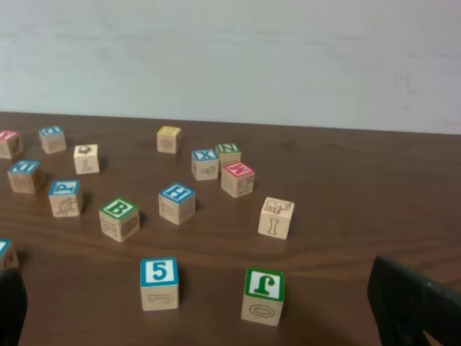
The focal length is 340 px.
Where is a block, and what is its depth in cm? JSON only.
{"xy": [158, 270], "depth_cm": 27.8}
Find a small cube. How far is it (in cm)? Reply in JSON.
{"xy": [119, 213], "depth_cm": 33.9}
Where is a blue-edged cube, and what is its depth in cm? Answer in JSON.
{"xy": [65, 198], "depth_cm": 36.7}
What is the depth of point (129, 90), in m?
0.61
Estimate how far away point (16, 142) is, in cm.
49.8
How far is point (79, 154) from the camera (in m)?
0.44
